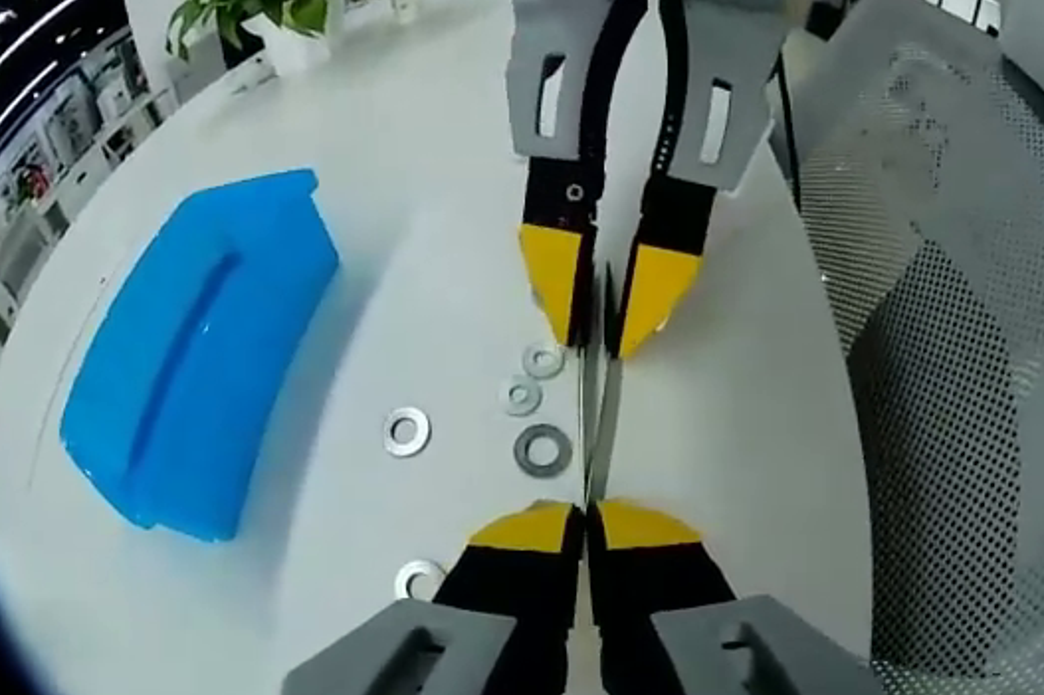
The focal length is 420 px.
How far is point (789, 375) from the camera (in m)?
0.150
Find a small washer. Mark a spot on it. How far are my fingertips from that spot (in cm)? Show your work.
Where the fingertips would meet: pixel (591, 510), depth ≈ 11.6 cm
Small washer: pixel (535, 432), depth ≈ 13.8 cm
Ahead = object depth - fingertip depth = 13.8 - 11.6 = 2.2 cm
Right of the fingertips ≈ -1.8 cm
Down from the fingertips ≈ -1.9 cm
Total distance = √(ahead² + right² + down²) = √(2.2² + (-1.8)² + (-1.9)²) = 3.4 cm
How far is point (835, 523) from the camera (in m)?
0.113
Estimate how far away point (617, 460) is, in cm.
13.3
